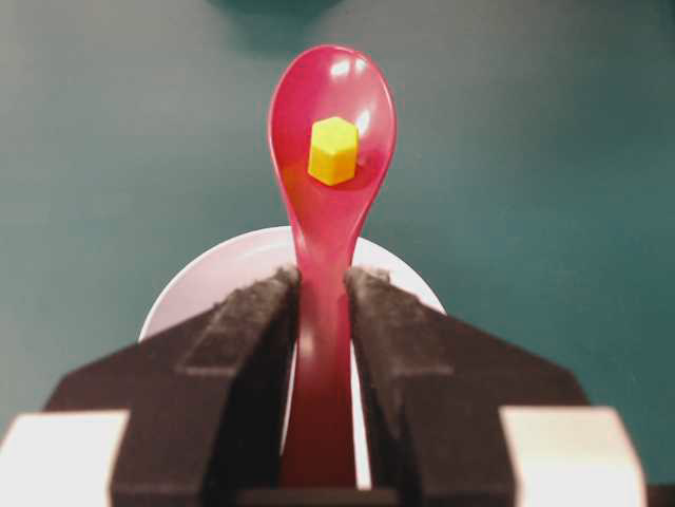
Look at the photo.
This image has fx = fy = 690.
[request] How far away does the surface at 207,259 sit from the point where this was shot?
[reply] The depth is 35.7 cm.
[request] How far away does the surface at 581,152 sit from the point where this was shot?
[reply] The depth is 53.3 cm.
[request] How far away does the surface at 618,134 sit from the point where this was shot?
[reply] The depth is 55.1 cm.
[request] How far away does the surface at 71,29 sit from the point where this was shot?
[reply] The depth is 55.8 cm.
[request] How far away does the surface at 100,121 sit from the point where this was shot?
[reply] The depth is 49.8 cm.
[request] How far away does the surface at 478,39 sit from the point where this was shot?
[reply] The depth is 60.5 cm.
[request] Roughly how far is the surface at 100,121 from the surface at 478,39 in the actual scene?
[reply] They're about 32.9 cm apart.
